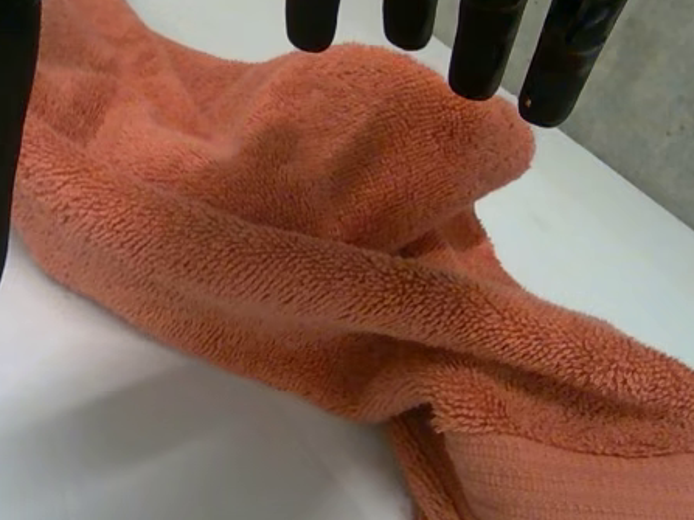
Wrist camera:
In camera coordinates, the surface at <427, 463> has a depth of 196 mm.
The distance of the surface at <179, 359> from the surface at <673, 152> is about 574 mm.
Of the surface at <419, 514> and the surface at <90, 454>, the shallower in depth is the surface at <90, 454>.
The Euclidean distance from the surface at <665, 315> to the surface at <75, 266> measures 390 mm.
